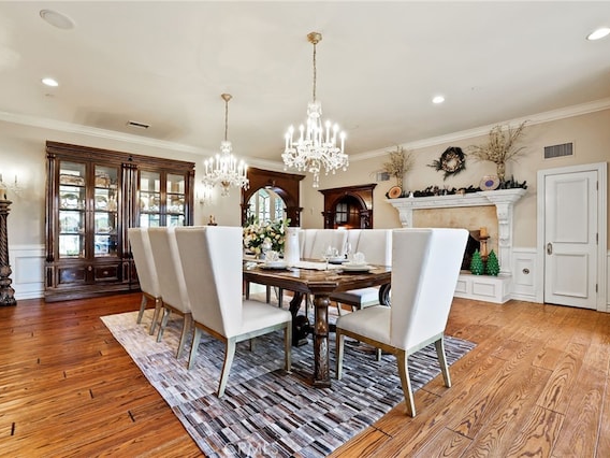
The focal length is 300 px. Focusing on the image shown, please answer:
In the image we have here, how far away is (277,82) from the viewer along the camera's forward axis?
3.40 metres

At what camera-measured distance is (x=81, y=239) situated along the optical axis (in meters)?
4.56

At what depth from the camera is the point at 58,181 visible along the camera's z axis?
4.31 meters

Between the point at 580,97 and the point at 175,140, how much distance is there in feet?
20.0

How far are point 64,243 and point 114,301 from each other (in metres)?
1.16

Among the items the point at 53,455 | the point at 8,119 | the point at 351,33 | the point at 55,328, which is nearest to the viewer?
the point at 53,455

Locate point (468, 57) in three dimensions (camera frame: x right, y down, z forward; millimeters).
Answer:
(1587, -1664, 2974)

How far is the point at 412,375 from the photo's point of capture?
221cm

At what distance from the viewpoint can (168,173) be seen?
528 centimetres

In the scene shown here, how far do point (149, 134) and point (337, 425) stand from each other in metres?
5.33

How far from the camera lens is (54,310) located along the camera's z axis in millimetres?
3830

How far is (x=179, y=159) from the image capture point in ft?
19.2

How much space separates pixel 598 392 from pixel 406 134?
4.32 meters

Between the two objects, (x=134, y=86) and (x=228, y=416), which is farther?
(x=134, y=86)

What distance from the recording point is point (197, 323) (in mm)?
2244

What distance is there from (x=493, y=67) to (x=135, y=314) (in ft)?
16.1

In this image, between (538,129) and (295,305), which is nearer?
(295,305)

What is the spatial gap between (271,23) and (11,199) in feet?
15.1

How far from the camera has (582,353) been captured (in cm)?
265

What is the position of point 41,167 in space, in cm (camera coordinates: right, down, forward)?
(-403, -94, 453)

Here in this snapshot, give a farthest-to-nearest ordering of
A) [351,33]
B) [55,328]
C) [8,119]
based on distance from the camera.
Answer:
[8,119]
[55,328]
[351,33]

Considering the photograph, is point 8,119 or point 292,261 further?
point 8,119

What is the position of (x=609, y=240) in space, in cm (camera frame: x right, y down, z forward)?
(392, 15, 399)
